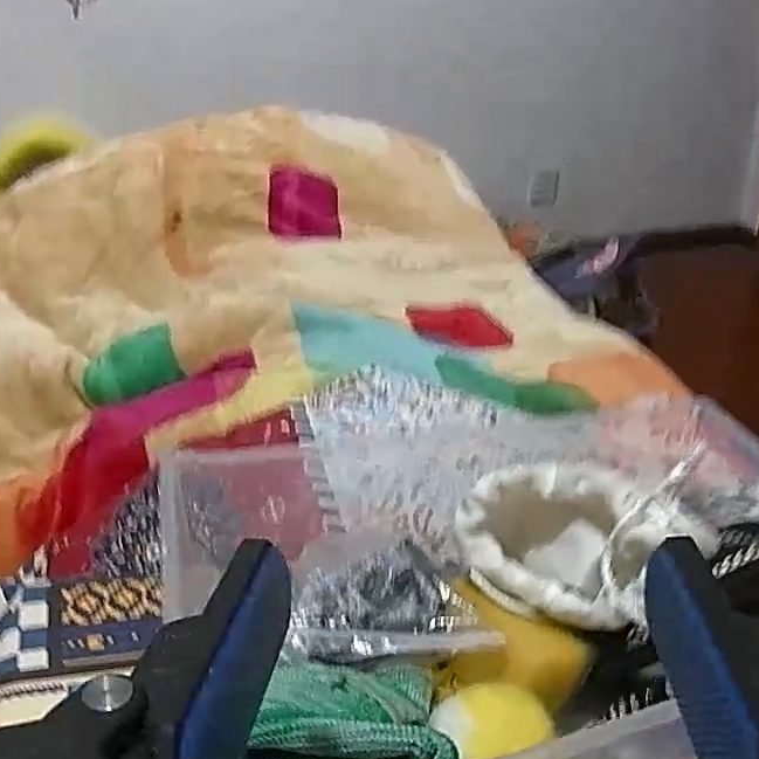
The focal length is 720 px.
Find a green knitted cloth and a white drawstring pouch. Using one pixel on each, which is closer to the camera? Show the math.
Green knitted cloth: pixel (349, 731), depth: about 14.5 cm
White drawstring pouch: pixel (563, 542), depth: about 25.6 cm
Compare the depths: 14.5 < 25.6
Closer: green knitted cloth
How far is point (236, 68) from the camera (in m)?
1.403
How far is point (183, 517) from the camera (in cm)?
24.0
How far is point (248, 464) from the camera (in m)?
0.272
